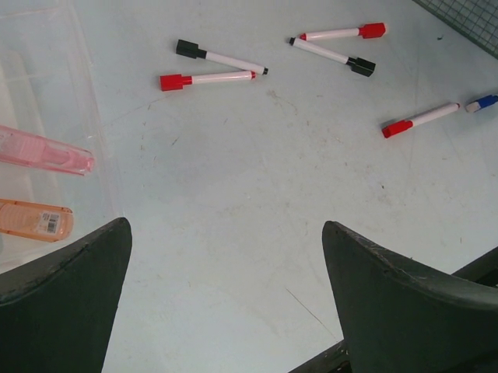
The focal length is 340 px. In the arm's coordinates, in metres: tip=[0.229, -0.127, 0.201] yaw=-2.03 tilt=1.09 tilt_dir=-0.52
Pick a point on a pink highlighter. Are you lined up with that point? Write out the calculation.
Pink highlighter: pixel (14, 147)
Going straight down, the gripper lands at: (205, 244)
Error right in the picture ≈ -0.148 m
Error up in the picture ≈ 0.069 m
Picture right, in the arm's axes = (cos(yaw), sin(yaw)) = (cos(-2.03), sin(-2.03)) = (-0.443, -0.896)
Picture up, in the arm's axes = (-sin(yaw), cos(yaw)) = (0.896, -0.443)
Move = error right × picture right + error up × picture up = -0.148 × (-0.443, -0.896) + 0.069 × (0.896, -0.443) = (0.127, 0.102) m
Target = tip + move = (0.229, -0.127) + (0.127, 0.102) = (0.356, -0.025) m
Length of the move = √(0.127² + 0.102²) = 0.163 m
Lined up (within 0.02 m)? 0.163 ≥ 0.02, so no
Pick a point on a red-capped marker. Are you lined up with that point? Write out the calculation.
Red-capped marker: pixel (401, 126)
Going straight down, the gripper lands at: (205, 244)
Error right in the picture ≈ 0.220 m
Error up in the picture ≈ 0.130 m
Picture right, in the arm's axes = (cos(yaw), sin(yaw)) = (cos(-2.03), sin(-2.03)) = (-0.443, -0.896)
Picture up, in the arm's axes = (-sin(yaw), cos(yaw)) = (0.896, -0.443)
Move = error right × picture right + error up × picture up = 0.220 × (-0.443, -0.896) + 0.130 × (0.896, -0.443) = (0.019, -0.255) m
Target = tip + move = (0.229, -0.127) + (0.019, -0.255) = (0.248, -0.382) m
Length of the move = √(0.019² + (-0.255)²) = 0.256 m
Lined up (within 0.02 m)? 0.256 ≥ 0.02, so no
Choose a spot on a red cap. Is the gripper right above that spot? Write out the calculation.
Red cap: pixel (371, 30)
Going straight down, the gripper lands at: (205, 244)
Error right in the picture ≈ 0.197 m
Error up in the picture ≈ 0.250 m
Picture right, in the arm's axes = (cos(yaw), sin(yaw)) = (cos(-2.03), sin(-2.03)) = (-0.443, -0.896)
Picture up, in the arm's axes = (-sin(yaw), cos(yaw)) = (0.896, -0.443)
Move = error right × picture right + error up × picture up = 0.197 × (-0.443, -0.896) + 0.250 × (0.896, -0.443) = (0.137, -0.287) m
Target = tip + move = (0.229, -0.127) + (0.137, -0.287) = (0.366, -0.414) m
Length of the move = √(0.137² + (-0.287)²) = 0.318 m
Lined up (within 0.02 m)? 0.318 ≥ 0.02, so no
